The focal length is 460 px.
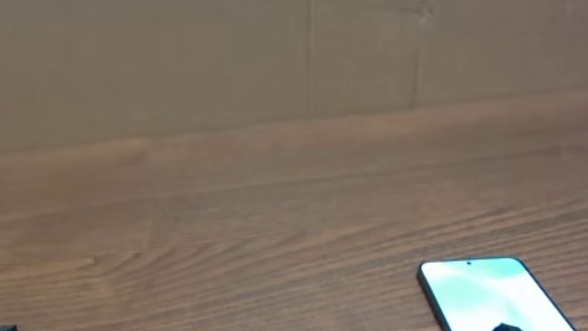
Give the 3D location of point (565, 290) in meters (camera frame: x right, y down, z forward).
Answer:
(0.190, 0.088, 0.347)

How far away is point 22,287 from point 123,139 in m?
0.278

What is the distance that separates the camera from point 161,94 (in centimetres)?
57.3

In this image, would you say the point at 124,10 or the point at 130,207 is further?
the point at 124,10

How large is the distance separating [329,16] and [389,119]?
150 mm

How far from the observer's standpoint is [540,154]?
53.0 centimetres

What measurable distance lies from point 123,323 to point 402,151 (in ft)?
1.169

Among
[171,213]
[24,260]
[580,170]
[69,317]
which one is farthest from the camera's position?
[580,170]

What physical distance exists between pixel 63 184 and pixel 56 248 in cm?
12.2

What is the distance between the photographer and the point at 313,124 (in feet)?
2.010

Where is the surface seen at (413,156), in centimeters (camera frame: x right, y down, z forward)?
(12.9, -0.9, 53.1)

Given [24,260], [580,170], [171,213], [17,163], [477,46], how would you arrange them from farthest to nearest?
[477,46] → [17,163] → [580,170] → [171,213] → [24,260]

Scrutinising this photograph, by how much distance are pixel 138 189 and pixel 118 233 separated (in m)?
0.079

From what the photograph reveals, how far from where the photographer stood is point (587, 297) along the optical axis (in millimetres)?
342

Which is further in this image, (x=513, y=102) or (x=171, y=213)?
(x=513, y=102)

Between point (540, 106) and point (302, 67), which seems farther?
point (540, 106)

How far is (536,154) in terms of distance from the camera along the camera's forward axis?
530 mm

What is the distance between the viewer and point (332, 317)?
320 mm

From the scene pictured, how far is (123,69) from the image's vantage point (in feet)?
1.801

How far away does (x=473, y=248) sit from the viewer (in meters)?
0.389

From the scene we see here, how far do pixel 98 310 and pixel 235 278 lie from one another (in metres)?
0.105

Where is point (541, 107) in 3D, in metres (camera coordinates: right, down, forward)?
(0.315, -0.073, 0.645)

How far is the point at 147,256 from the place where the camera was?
1.238 ft
